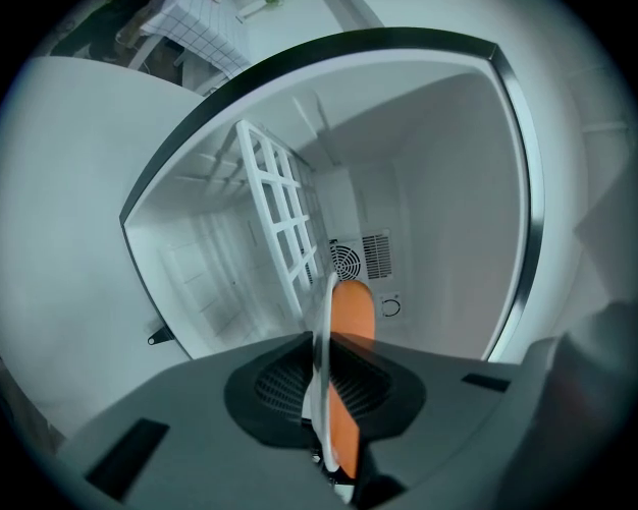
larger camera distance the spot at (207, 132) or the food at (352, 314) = The food at (352, 314)
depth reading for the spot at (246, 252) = 13.5 in
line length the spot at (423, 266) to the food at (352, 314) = 6.4 in
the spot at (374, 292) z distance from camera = 12.2 in
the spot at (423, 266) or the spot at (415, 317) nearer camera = The spot at (423, 266)
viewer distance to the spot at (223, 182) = 6.3 in
